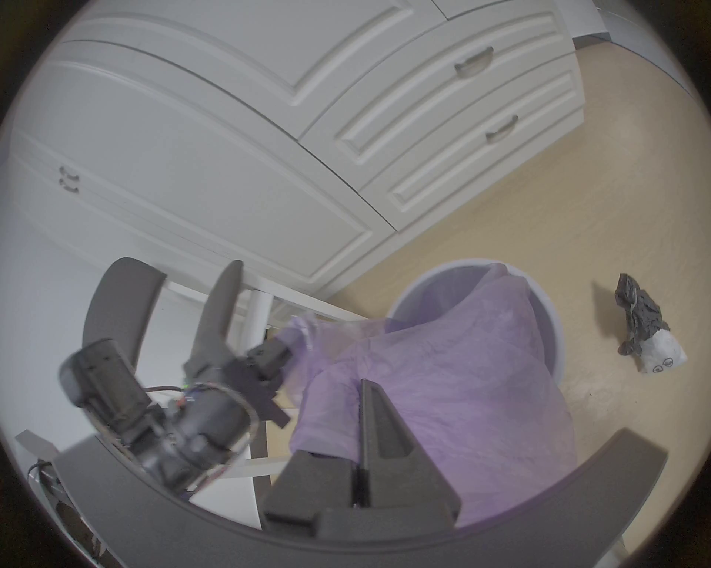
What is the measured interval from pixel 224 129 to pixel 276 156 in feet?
0.407

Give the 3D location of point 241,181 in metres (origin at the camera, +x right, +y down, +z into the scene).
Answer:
(-0.257, -0.233, 0.359)

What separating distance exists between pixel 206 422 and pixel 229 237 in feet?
1.684

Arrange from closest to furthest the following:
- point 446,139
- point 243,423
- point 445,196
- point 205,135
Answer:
point 243,423
point 205,135
point 446,139
point 445,196

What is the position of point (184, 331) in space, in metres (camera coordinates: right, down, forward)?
(-0.802, 0.220, 0.695)

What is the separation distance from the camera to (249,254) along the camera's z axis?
0.534 metres

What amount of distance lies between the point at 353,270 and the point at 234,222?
41.1cm

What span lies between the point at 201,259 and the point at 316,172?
452mm

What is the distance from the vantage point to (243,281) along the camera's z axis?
0.303 m

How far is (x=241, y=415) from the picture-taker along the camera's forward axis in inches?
3.98

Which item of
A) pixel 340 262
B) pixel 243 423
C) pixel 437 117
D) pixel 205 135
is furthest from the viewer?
pixel 340 262

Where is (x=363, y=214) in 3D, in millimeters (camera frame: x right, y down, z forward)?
(21, -189, 495)

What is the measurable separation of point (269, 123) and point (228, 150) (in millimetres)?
104

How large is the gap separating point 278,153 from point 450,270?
1.291ft

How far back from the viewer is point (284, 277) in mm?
645

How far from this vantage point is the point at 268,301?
1.085 ft

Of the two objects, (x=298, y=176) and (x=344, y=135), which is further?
(x=298, y=176)

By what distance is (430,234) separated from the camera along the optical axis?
0.570 m

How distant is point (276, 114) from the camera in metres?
0.269

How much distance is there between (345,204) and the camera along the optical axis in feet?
1.522

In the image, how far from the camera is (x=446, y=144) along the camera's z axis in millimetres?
359

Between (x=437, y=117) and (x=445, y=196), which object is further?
(x=445, y=196)

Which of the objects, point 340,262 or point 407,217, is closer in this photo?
point 407,217
